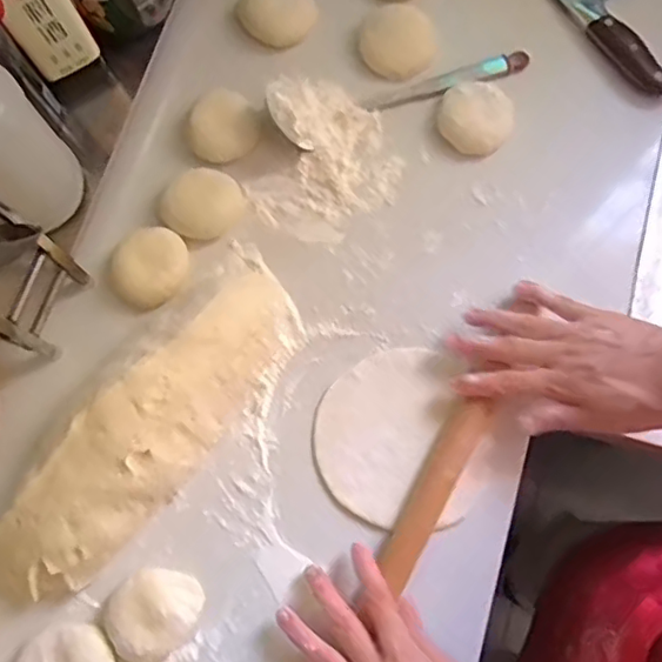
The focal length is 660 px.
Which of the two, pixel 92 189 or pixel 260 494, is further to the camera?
pixel 92 189

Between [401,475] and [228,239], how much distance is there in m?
0.26

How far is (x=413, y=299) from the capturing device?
574 millimetres

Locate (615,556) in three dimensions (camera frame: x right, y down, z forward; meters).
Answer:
(0.277, 0.220, 0.639)

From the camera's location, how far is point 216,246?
589 millimetres

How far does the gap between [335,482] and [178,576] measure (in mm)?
145

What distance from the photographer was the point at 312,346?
0.57 m

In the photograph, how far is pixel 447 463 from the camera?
53.0cm

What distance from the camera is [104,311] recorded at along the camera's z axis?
574 mm

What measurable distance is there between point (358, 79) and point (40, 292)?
349mm

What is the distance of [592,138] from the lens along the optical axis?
0.60 metres

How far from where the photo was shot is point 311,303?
574 millimetres

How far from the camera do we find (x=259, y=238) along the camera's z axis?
1.939ft

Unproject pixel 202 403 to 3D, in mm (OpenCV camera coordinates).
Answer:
(-102, 58, 517)

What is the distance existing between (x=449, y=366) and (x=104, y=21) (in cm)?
42.7

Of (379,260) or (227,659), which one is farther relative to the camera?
(379,260)

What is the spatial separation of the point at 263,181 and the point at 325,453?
0.25 m

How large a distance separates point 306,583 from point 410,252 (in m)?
0.29

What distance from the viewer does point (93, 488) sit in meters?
0.50

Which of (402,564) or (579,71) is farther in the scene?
(579,71)

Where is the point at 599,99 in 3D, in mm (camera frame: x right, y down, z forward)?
(246, -213, 612)
